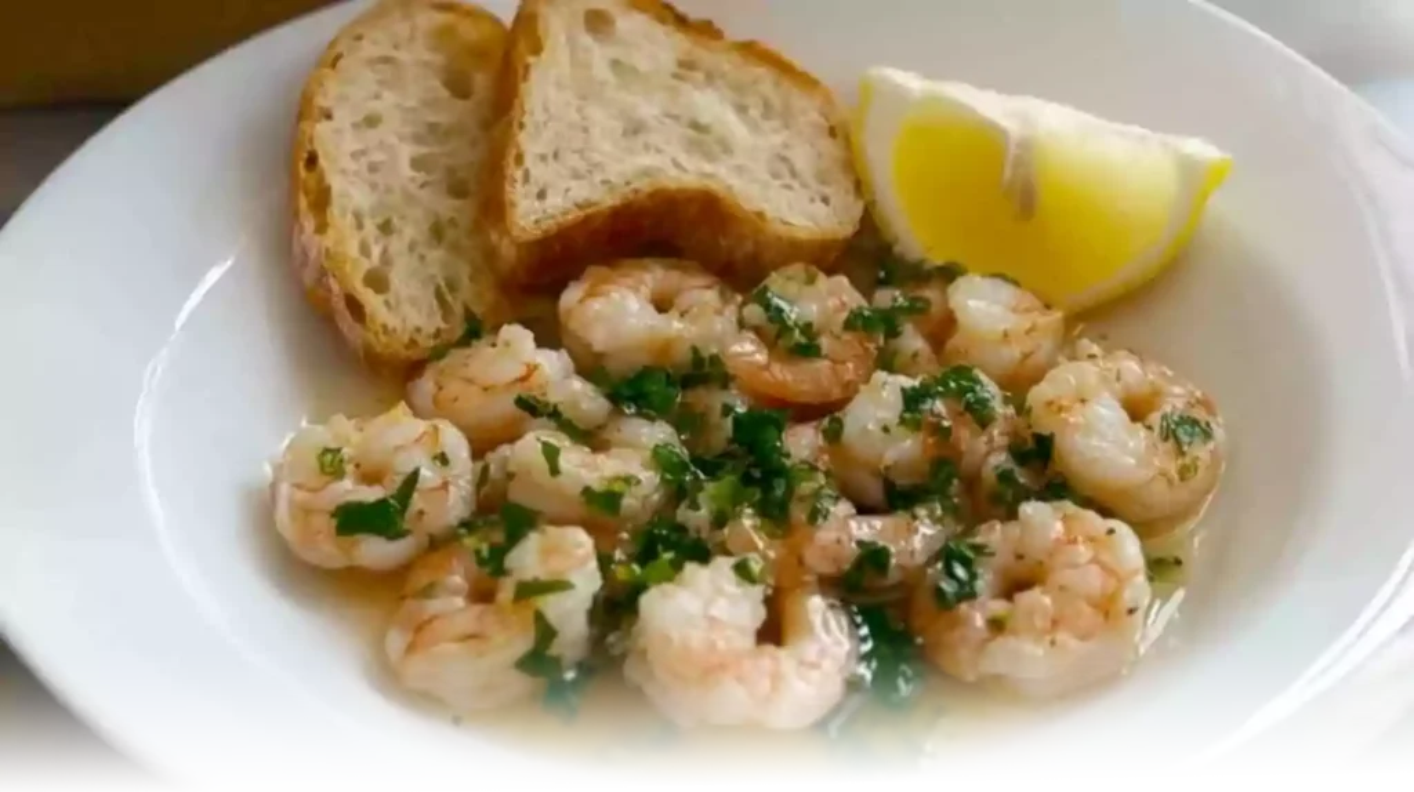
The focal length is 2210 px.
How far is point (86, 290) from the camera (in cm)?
38.2
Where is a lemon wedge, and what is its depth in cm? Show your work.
Position in the image: (1028, 186)
Edges: (852, 144), (1195, 226)
Apparent size = √((1195 − 852)² + (226 − 144)²) = 353 px
Actual size ≈ 6.7 cm
Depth = focal length × actual size / apparent size = 2210 × 6.7 / 353 = 41.9 cm
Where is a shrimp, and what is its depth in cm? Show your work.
Position in the image: (1036, 603)
Edges: (917, 631), (1145, 574)
Apparent size = √((1145 − 917)² + (631 − 574)²) = 235 px
Actual size ≈ 3.7 cm
Depth = focal length × actual size / apparent size = 2210 × 3.7 / 235 = 34.8 cm
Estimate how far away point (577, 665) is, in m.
0.359
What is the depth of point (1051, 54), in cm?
44.4
